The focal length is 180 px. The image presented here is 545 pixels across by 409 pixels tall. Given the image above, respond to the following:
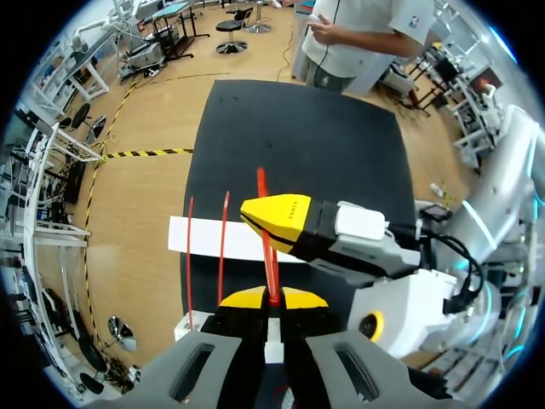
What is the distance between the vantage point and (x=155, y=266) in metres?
1.042

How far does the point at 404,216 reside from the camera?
469mm

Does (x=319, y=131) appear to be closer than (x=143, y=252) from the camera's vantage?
Yes

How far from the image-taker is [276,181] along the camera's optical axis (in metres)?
0.432

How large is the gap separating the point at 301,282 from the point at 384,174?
15.79 inches

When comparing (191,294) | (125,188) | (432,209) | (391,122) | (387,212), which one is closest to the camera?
(191,294)

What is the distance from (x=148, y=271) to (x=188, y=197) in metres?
1.074

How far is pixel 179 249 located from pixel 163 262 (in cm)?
103.9

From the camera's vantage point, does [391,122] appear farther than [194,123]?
No

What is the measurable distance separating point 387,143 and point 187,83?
1790 mm

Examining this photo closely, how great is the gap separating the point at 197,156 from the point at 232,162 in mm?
96

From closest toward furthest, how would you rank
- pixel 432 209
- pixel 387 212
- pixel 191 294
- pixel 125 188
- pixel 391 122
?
pixel 191 294 → pixel 387 212 → pixel 391 122 → pixel 432 209 → pixel 125 188

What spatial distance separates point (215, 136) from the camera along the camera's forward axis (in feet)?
1.411

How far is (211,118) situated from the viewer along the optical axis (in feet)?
1.433

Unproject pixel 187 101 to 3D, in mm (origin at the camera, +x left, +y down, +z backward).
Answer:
(793, -973, -1254)

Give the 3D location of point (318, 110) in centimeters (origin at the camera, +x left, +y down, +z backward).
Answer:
(-12.6, -30.7, -48.2)

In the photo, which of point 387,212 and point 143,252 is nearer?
point 387,212

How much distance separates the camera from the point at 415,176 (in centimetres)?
146.2

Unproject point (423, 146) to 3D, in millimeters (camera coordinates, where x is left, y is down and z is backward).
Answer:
(-1800, -782, -1562)

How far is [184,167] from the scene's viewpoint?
45.98 inches

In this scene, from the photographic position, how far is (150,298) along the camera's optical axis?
995 millimetres

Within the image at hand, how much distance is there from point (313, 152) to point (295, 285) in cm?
34.1

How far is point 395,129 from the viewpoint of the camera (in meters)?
0.519
